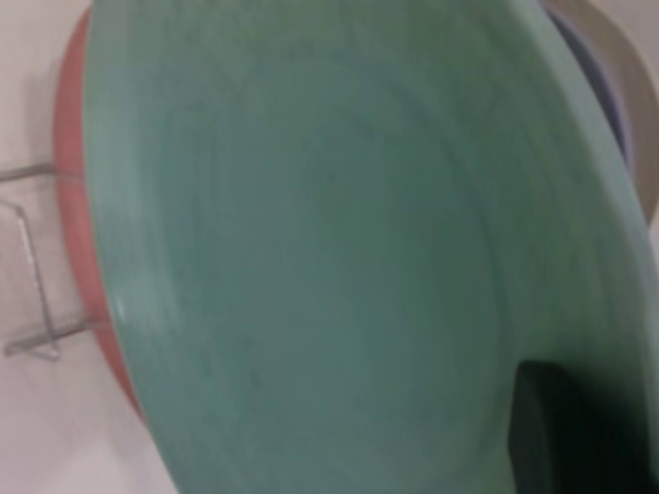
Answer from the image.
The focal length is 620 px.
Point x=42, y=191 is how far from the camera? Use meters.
Looks like 0.343 meters.
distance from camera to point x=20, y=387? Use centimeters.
Somewhere near 33.7 centimeters.
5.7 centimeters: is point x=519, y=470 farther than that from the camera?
Yes
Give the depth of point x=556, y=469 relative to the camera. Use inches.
About 3.4 inches from the camera.
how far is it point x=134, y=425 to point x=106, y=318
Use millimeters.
Close to 75 millimeters.
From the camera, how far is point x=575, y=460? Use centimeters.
It's about 9.0 centimeters away.
